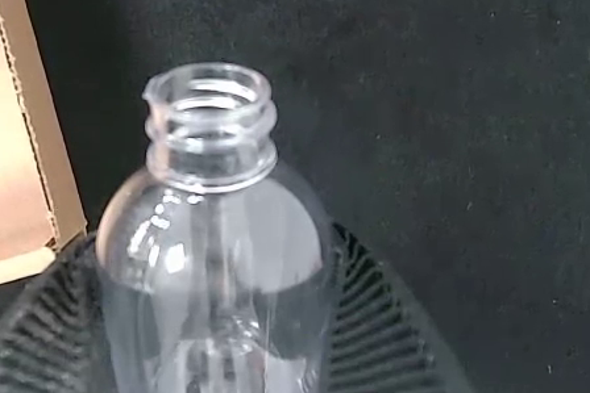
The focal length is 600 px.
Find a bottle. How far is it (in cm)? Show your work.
Location: (214, 246)
Endpoints: (102, 276), (332, 276)
Size in pixels = 332 - 102 = 230 px
Actual size ≈ 4.5 cm
Distance = focal length * actual size / size in pixels = 600 * 4.5 / 230 = 11.7 cm
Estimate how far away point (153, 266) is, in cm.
11.1
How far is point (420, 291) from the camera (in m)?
0.227
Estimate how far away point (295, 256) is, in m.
0.115
